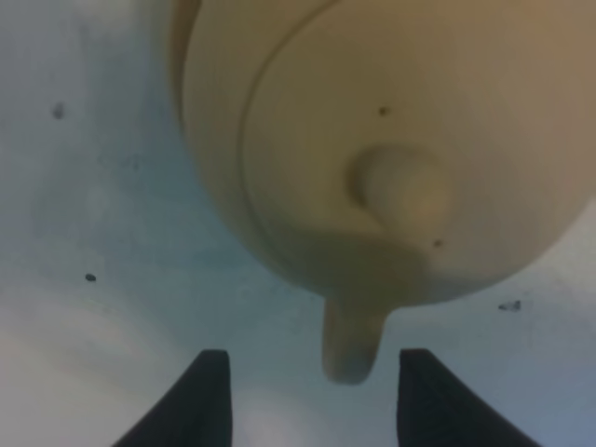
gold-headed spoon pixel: not in view
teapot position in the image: (392, 140)
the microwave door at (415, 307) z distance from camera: not in this picture
